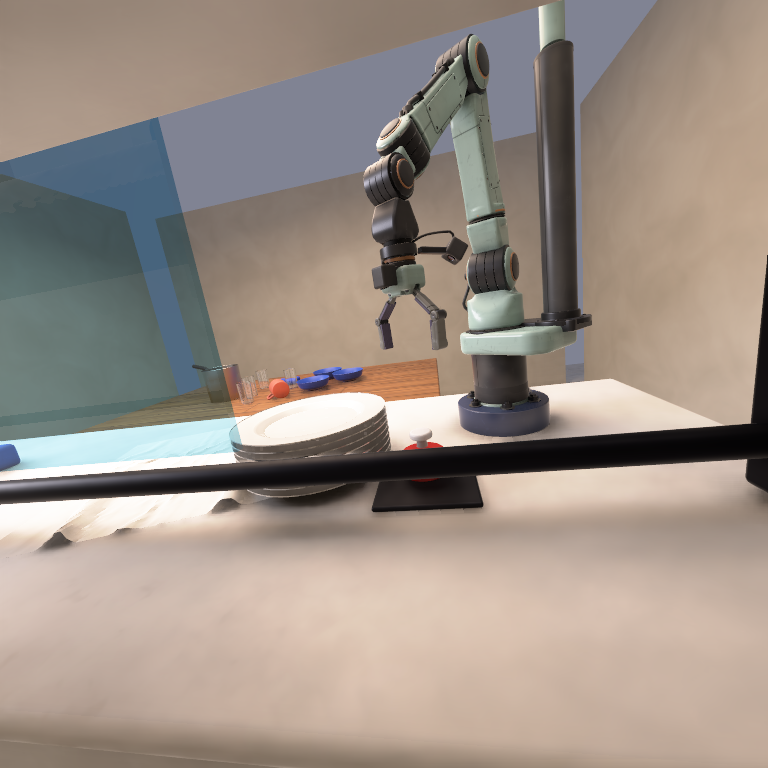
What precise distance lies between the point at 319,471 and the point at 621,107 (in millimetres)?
3308

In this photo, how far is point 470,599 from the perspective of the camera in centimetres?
27.7

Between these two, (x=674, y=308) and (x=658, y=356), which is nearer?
(x=674, y=308)

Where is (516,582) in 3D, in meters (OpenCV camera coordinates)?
(0.116, 0.174, 0.286)

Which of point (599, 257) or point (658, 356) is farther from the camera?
point (599, 257)

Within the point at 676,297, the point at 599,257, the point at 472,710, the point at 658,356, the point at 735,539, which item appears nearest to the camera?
the point at 472,710

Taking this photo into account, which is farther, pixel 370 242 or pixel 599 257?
pixel 370 242

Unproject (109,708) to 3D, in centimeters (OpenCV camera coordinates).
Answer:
(-19.7, 23.3, 23.4)

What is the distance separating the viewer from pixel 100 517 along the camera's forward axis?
1.666 ft

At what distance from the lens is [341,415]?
0.572 m

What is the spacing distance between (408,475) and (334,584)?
12.9 centimetres

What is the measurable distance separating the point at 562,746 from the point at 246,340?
175.99 inches

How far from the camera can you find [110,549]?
1.390 feet

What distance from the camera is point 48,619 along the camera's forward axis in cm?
32.4

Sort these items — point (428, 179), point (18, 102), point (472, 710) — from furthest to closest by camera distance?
point (428, 179) → point (18, 102) → point (472, 710)

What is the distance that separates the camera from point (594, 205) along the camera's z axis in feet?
9.181

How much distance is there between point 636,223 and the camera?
2276 millimetres

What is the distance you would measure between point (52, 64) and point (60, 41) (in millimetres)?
26

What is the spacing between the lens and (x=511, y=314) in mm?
565

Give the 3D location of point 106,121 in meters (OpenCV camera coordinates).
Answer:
(-0.252, -0.238, 0.295)

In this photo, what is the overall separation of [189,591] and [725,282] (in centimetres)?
243.6

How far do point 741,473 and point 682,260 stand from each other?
2.176m

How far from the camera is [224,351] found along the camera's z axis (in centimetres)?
425.3
